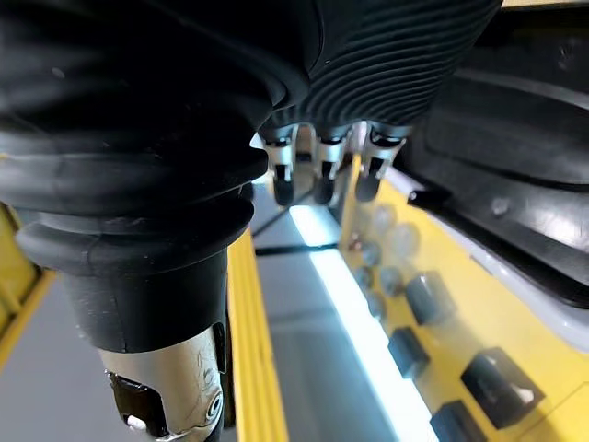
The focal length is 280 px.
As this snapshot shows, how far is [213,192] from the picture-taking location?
0.194 feet

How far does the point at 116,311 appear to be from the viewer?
63 mm

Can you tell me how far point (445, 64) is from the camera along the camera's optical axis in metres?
0.084

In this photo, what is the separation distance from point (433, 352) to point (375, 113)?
0.783 m

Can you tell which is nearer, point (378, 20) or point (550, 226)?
point (378, 20)

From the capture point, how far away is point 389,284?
2.757 feet

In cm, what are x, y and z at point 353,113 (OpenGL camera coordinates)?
(2.5, 4.5, -10.5)

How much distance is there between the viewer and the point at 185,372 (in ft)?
0.256

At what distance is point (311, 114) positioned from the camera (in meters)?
0.105

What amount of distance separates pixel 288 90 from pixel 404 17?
33 millimetres

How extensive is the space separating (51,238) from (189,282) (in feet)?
0.093

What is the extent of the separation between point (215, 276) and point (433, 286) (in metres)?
0.739

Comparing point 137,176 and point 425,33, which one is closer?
point 137,176

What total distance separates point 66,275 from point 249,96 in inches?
2.17

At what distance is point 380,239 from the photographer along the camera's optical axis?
906 mm

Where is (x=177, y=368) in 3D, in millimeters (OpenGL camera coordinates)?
(-30, -36, -76)

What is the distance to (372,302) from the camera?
98.2cm

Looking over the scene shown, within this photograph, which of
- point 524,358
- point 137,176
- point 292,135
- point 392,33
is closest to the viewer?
point 137,176

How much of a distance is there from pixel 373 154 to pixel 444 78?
0.204 feet

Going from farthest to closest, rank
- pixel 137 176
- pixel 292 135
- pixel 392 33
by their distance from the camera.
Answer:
pixel 292 135 → pixel 392 33 → pixel 137 176

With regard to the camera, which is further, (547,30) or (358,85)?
(547,30)

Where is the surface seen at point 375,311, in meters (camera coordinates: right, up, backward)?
(0.304, -0.265, -0.967)

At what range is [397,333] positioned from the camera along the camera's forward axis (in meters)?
0.861
